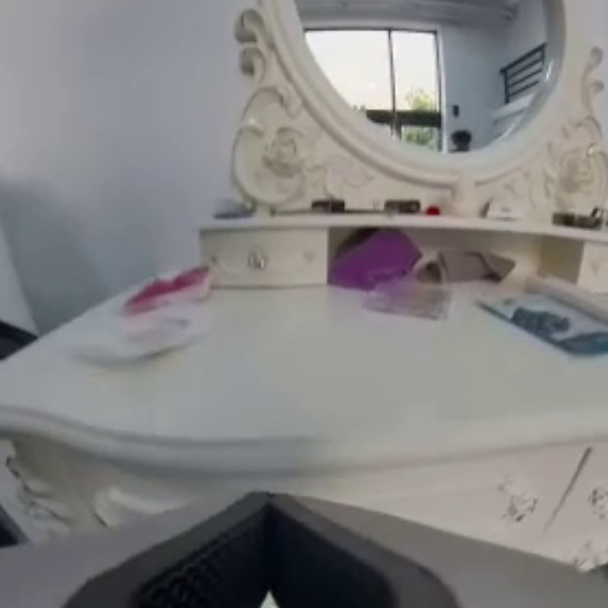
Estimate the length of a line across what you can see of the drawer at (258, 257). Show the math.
Real size ≈ 16.3 cm
Endpoints: (203, 257), (328, 257)
Size in the image = 328 - 203 = 125 px
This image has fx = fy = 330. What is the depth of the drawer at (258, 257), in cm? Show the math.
Distance = focal length · real size / size in the image = 330 · 16.3 / 125 = 43.0 cm
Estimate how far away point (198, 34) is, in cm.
42.2
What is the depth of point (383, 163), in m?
0.448
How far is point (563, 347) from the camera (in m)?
0.227
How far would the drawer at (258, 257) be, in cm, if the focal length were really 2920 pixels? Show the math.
Distance = focal length · real size / size in the image = 2920 · 16.3 / 125 = 380.8 cm
